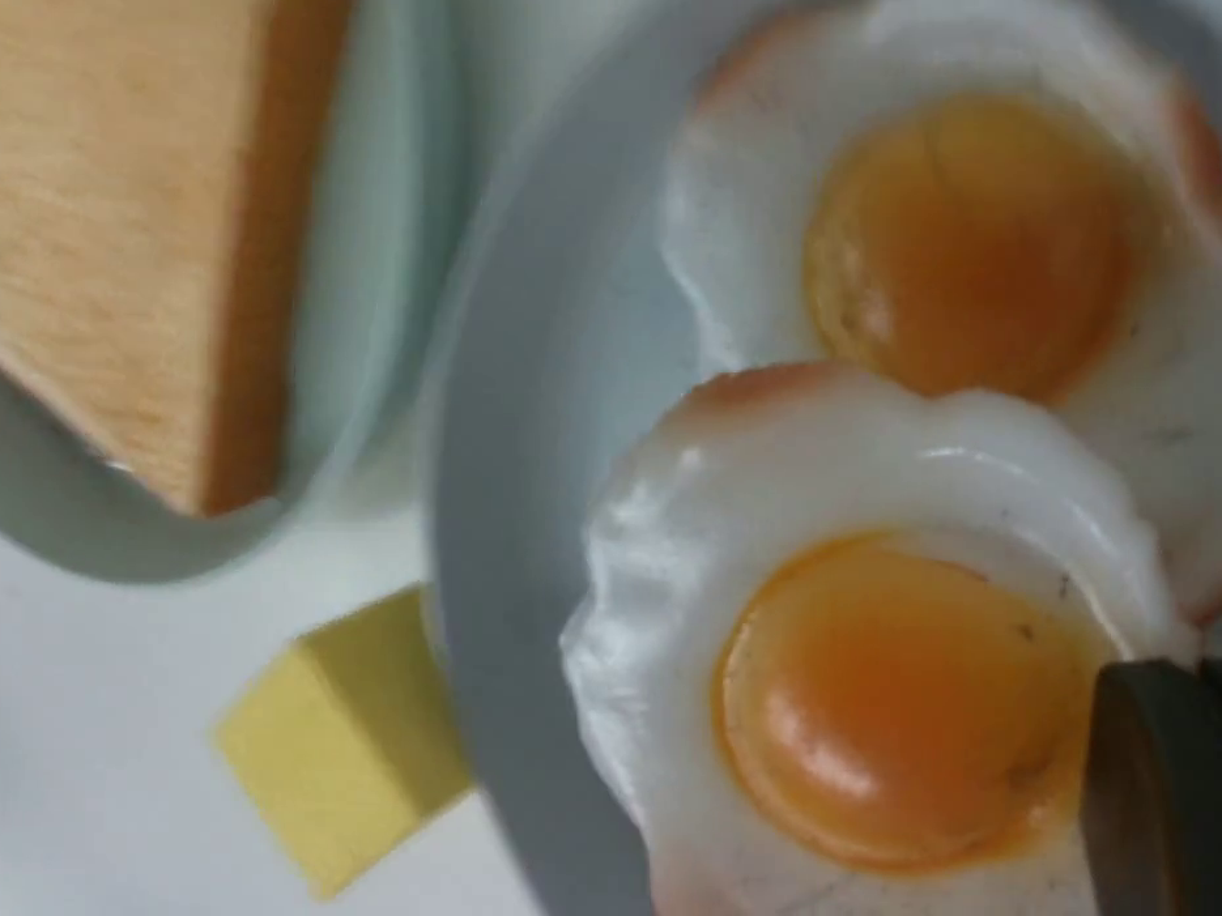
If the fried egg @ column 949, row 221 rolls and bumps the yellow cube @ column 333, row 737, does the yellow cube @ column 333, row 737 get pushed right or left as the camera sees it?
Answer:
left
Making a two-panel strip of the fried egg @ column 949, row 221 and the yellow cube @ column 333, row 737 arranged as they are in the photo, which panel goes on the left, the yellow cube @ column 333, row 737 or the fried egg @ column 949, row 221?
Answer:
the yellow cube
